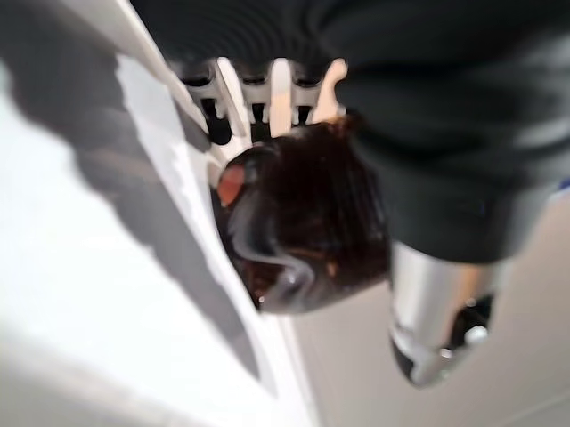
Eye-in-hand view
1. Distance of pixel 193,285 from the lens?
3.0 in
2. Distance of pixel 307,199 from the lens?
3.8 in
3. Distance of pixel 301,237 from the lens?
3.8 in
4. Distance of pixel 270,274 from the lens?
4.1 in
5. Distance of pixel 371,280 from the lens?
4.0 in
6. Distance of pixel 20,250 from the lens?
1.4 in
